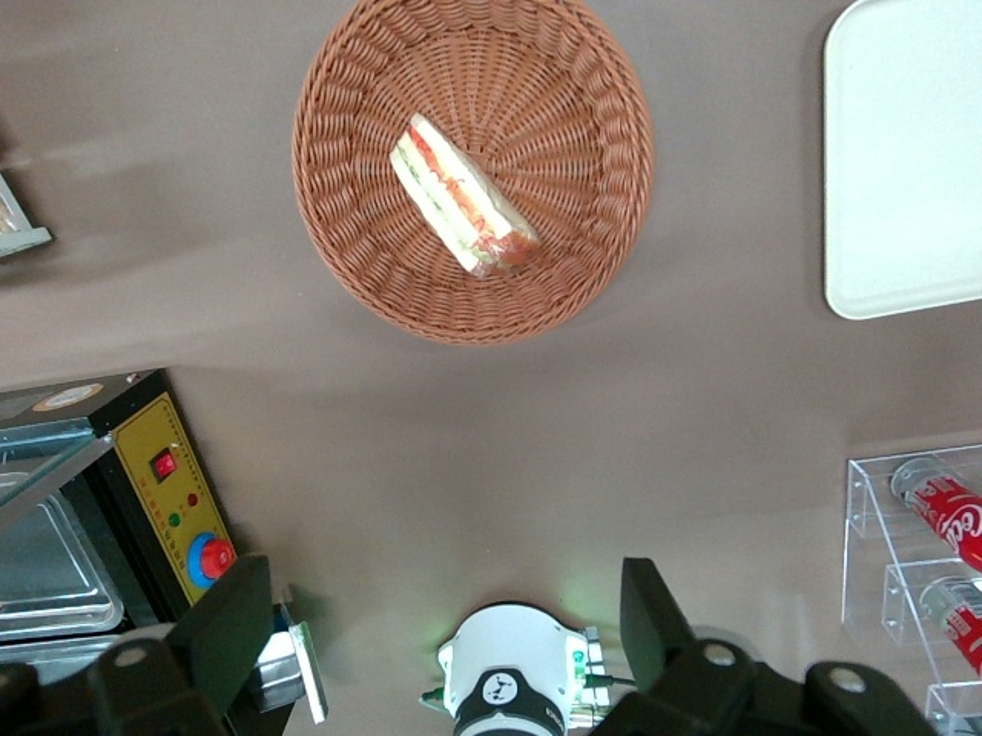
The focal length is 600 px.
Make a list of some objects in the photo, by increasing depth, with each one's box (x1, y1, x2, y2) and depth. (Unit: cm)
- wrapped sandwich: [390, 113, 540, 278], 43.4 cm
- white tray: [825, 0, 982, 319], 48.2 cm
- brown wicker basket: [293, 0, 654, 343], 49.4 cm
- red soda bottle: [890, 455, 982, 570], 57.3 cm
- clear plastic container: [0, 492, 123, 644], 58.8 cm
- clear plastic container: [842, 446, 982, 736], 64.0 cm

